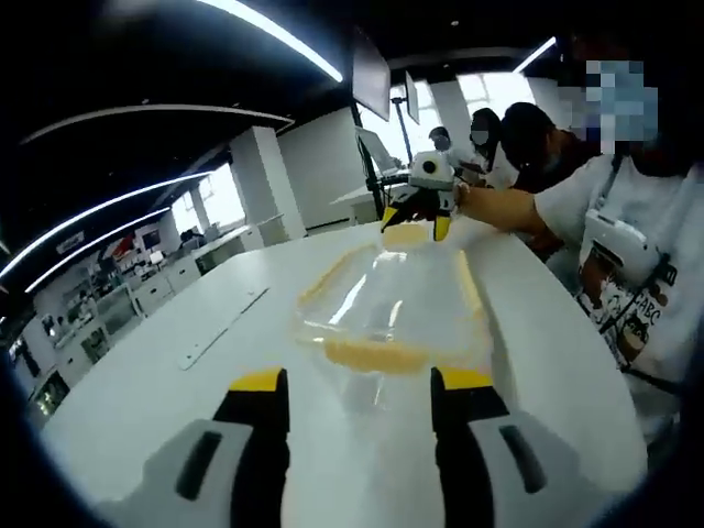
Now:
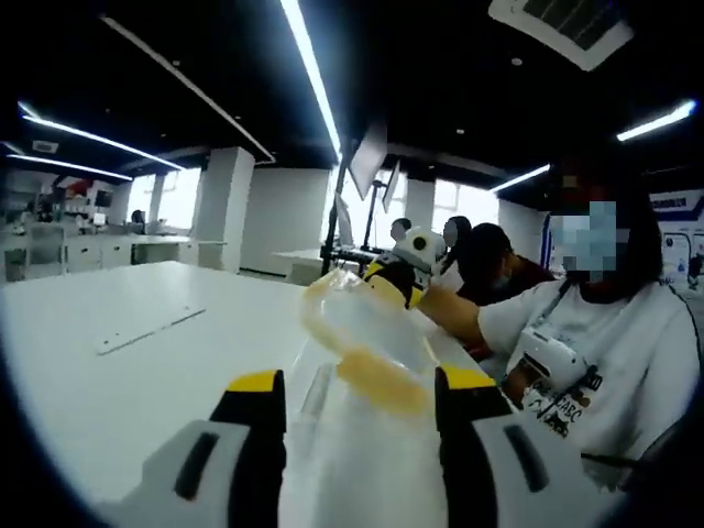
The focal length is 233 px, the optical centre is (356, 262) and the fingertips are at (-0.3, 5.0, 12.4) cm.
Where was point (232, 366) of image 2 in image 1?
[294, 336]
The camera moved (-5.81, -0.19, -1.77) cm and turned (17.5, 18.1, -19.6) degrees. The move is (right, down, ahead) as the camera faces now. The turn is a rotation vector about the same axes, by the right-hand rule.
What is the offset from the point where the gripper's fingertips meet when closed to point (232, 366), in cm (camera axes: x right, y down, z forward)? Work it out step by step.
In image 1: (294, 336)
Lens distortion: too large to triangulate
Estimated depth ≈ 26.2 cm
Right of the camera ≈ -16.9 cm
Down from the camera ≈ 14.2 cm
Offset = (right, down, depth) − fingertips = (-16.9, 14.2, 26.2) − (-0.3, 5.0, 12.4) = (-16.6, 9.2, 13.8) cm
Would closing now pinch that exact spot? no
